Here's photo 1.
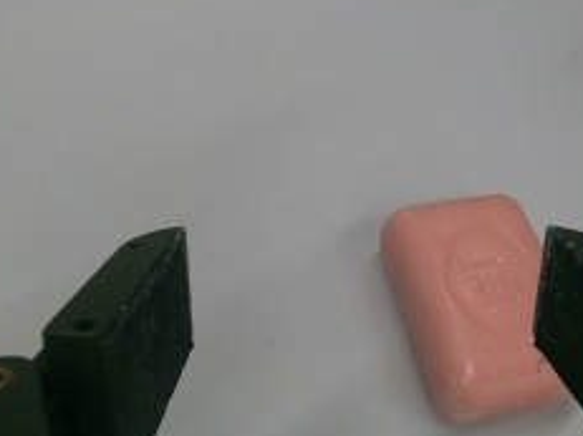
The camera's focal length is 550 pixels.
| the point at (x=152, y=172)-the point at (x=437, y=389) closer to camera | the point at (x=437, y=389) |
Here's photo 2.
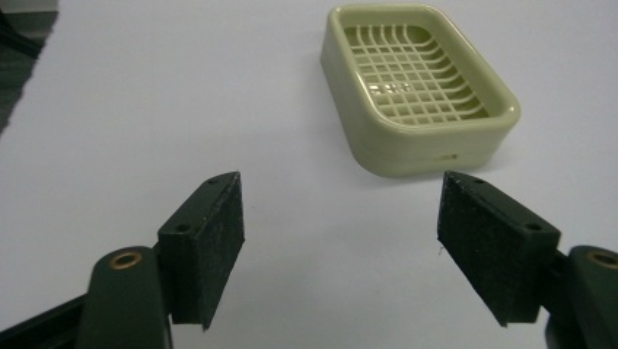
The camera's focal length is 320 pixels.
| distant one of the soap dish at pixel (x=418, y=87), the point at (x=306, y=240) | the soap dish at pixel (x=418, y=87) |
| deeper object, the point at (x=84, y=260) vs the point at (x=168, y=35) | the point at (x=168, y=35) |
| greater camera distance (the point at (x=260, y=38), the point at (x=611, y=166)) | the point at (x=260, y=38) |
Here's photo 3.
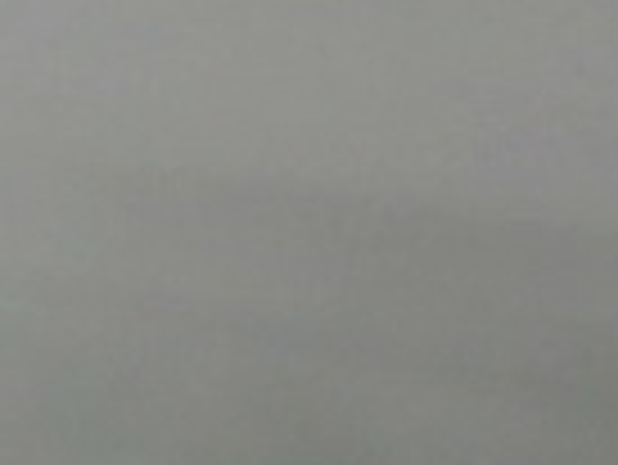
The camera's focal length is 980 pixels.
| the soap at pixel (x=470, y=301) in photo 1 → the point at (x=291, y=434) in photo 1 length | 7.4 cm |
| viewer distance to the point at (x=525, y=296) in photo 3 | 15.9 cm |
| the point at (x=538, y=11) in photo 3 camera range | 21.0 cm |
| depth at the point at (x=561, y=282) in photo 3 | 16.1 cm |
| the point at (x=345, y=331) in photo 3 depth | 15.3 cm |
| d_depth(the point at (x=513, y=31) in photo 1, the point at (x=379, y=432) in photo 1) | 12.5 cm |
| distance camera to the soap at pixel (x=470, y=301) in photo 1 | 17.7 cm |
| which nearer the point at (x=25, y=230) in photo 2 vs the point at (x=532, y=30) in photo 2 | the point at (x=25, y=230) in photo 2 |
